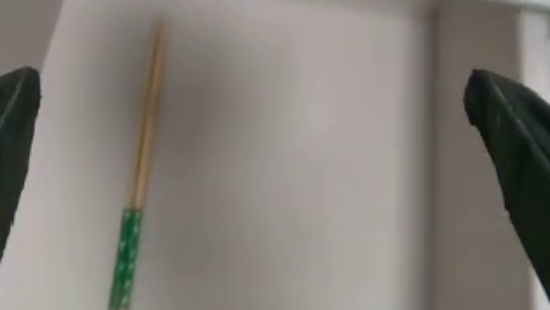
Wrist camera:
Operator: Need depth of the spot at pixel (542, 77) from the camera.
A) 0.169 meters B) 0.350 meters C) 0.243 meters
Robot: B
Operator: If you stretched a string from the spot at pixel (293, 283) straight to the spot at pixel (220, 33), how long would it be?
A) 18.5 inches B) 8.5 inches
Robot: B
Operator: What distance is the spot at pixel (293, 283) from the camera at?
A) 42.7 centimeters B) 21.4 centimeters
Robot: A
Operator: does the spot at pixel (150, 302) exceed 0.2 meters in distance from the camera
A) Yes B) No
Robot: A
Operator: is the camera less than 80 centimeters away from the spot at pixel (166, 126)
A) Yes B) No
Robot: A
